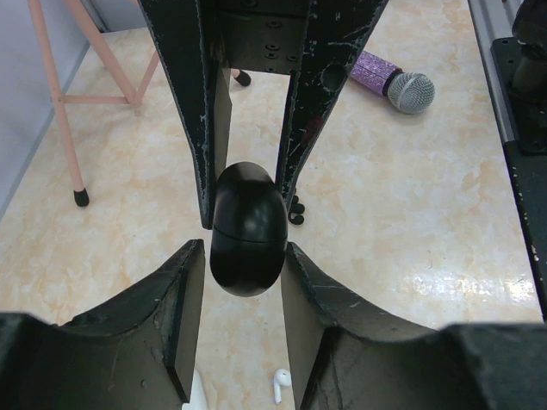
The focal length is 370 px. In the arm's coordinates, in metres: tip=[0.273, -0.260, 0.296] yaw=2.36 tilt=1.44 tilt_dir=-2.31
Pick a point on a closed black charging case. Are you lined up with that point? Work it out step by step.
Closed black charging case: at (248, 227)
Spot straight below the gripper: (239, 251)
Error right in the image: about 0.013 m
Error up in the image: about -0.009 m, ignoring height (the point only appears above the landing spot because of the viewpoint)
Image right, in the arm's axes = (cos(yaw), sin(yaw)) = (cos(2.36), sin(2.36)) = (-0.710, 0.704)
Image up, in the arm's axes = (-sin(yaw), cos(yaw)) = (-0.704, -0.710)
Move = error right * image right + error up * image up = 0.013 * (-0.710, 0.704) + (-0.009) * (-0.704, -0.710) = (-0.003, 0.016) m
New position = tip + move = (0.273, -0.260) + (-0.003, 0.016) = (0.270, -0.244) m
Length of the move = sqrt((-0.003)^2 + 0.016^2) = 0.016 m
Lined up (within 0.02 m)? 0.016 < 0.02, so yes
